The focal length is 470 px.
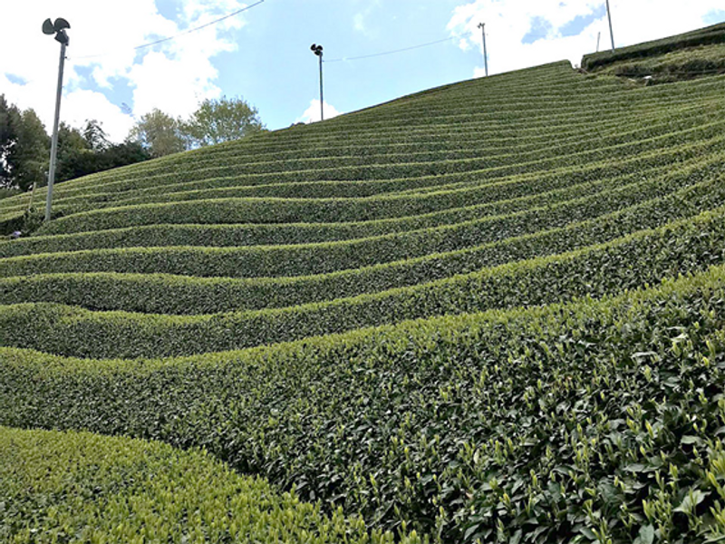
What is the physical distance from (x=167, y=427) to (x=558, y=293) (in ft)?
18.1

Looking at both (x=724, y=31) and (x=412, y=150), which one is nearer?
(x=412, y=150)

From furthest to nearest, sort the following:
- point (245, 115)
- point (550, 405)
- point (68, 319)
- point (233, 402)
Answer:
point (245, 115), point (68, 319), point (233, 402), point (550, 405)

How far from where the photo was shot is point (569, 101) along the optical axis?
25969mm

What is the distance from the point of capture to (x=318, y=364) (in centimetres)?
615

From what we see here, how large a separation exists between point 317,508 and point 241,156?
2372 cm

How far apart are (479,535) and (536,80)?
37.9 metres

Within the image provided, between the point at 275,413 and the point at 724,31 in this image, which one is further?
the point at 724,31

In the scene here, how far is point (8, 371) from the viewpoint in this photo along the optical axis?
29.4 feet

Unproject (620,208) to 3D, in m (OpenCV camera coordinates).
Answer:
(5.17, -1.26, 9.47)

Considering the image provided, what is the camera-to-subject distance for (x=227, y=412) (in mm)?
5871

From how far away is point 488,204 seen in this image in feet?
41.6

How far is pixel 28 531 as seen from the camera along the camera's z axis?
3.81 metres

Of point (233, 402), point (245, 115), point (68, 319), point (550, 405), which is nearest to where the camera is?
point (550, 405)

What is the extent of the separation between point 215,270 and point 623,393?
11.0 metres

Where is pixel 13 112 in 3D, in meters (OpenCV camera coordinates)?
(-33.96, -15.46, 45.94)

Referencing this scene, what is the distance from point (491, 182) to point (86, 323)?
38.9ft

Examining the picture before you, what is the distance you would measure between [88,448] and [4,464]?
0.87m

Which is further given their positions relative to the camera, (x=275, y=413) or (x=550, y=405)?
(x=275, y=413)

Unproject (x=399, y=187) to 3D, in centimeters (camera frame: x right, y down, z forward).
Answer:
(134, -309, 1725)

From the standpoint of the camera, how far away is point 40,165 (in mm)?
39656

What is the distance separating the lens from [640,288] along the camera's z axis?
5.40 meters

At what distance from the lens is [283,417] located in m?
5.33
